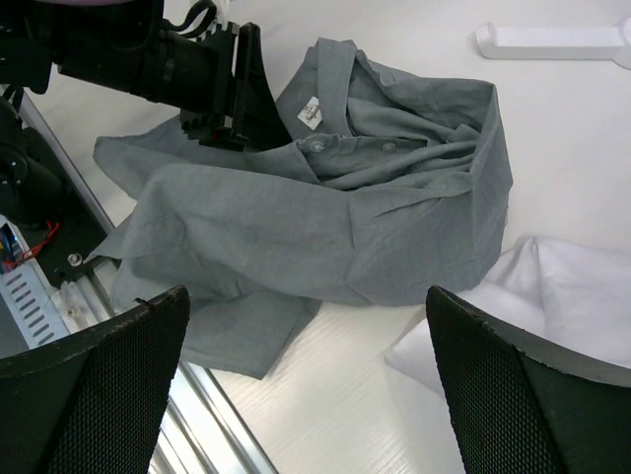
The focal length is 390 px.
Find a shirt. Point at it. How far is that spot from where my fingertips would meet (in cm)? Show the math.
Where the fingertips would meet: at (305, 292), depth ≈ 14.9 cm
Shirt: at (296, 228), depth ≈ 30.8 cm
Ahead = object depth − fingertip depth = 30.8 − 14.9 = 15.9 cm
Right of the fingertips ≈ -1.2 cm
Down from the fingertips ≈ -2.9 cm
Total distance = √(ahead² + right² + down²) = √(15.9² + (-1.2)² + (-2.9)²) = 16.2 cm
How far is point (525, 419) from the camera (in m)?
0.081
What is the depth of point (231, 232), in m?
0.316
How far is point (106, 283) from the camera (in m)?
0.395
